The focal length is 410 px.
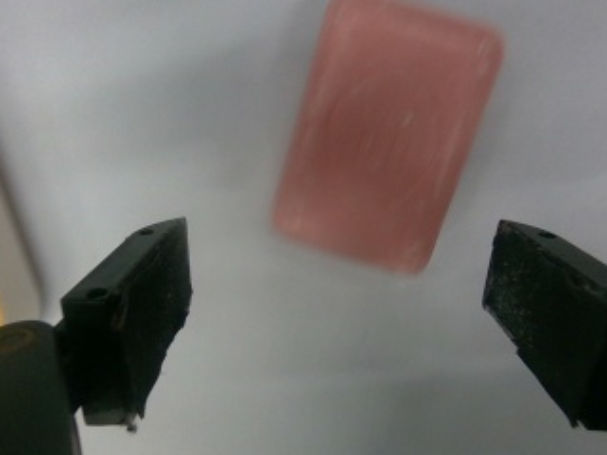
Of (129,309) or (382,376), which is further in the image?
(382,376)

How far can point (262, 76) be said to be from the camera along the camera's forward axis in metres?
0.147

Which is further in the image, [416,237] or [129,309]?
[416,237]

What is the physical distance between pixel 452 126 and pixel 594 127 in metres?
0.061

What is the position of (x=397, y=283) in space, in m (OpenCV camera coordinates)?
(0.036, 0.021, 0.158)

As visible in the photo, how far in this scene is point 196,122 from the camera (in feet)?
0.503

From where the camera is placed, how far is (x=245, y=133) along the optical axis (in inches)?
5.99

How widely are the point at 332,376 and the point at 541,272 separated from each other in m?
0.107

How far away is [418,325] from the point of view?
6.31 inches

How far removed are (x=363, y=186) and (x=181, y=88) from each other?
0.079 m

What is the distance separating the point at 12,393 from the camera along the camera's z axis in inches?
2.05

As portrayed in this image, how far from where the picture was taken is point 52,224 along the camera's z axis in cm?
16.8

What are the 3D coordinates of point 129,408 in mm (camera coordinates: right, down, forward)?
(-29, 31, 69)

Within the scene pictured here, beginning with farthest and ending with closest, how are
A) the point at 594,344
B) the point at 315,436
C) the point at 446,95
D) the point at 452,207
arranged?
the point at 315,436 > the point at 452,207 > the point at 446,95 > the point at 594,344

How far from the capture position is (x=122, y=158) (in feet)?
0.522

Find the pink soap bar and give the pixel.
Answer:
(387, 135)

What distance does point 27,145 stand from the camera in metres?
0.162

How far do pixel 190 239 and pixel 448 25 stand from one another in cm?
11.5
